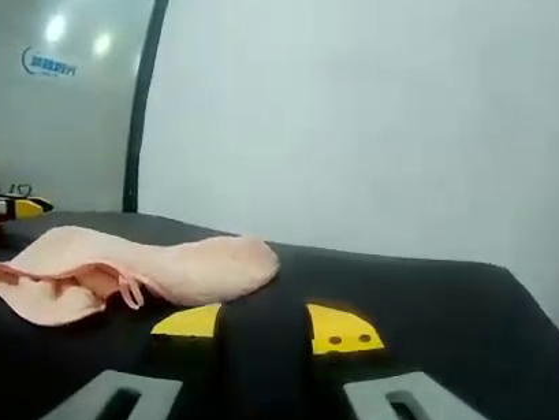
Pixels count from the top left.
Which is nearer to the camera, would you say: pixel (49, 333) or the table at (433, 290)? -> Pixel (49, 333), it seems.
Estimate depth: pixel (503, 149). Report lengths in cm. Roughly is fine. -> I'd estimate 45 cm.
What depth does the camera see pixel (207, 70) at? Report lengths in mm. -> The camera is 892 mm from pixel (207, 70).
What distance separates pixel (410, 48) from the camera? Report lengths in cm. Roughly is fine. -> Maybe 54 cm.
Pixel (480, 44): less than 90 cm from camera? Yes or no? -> Yes
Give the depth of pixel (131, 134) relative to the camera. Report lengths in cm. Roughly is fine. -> It's roughly 110 cm from the lens.
